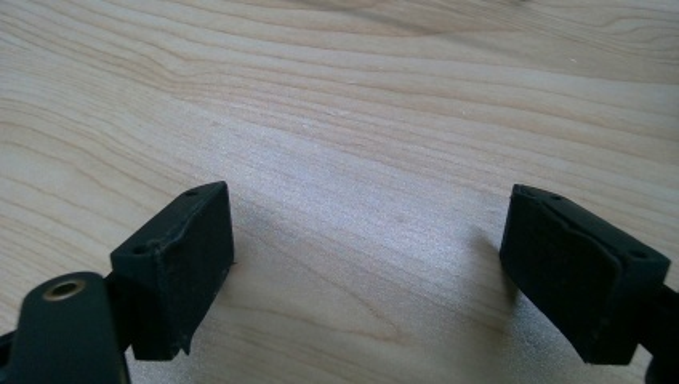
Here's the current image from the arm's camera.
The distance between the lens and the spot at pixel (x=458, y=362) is 9.0 centimetres.
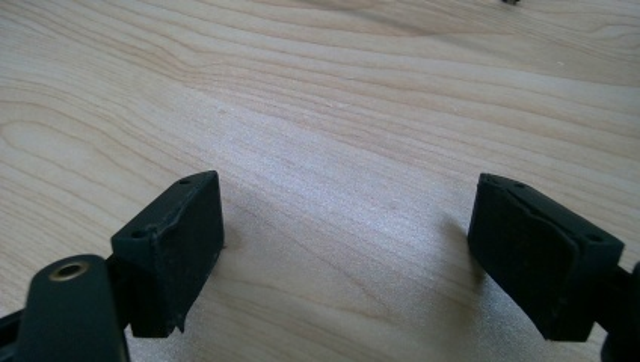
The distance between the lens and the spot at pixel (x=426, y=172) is 11.5 centimetres.
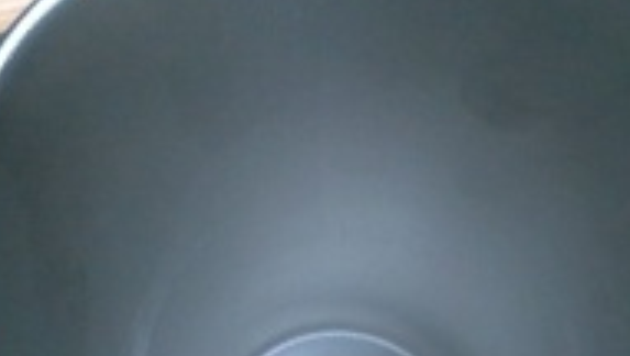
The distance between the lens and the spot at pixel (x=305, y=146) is 10.5 centimetres.
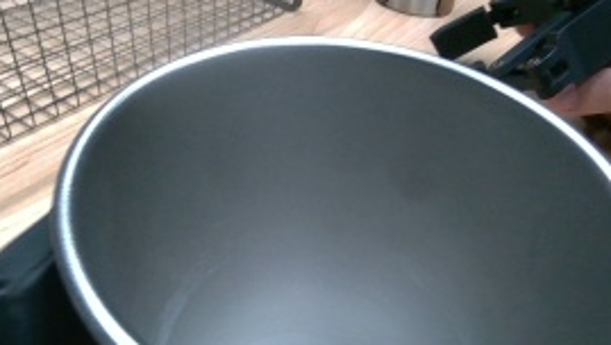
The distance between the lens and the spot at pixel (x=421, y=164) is 10.2 centimetres.
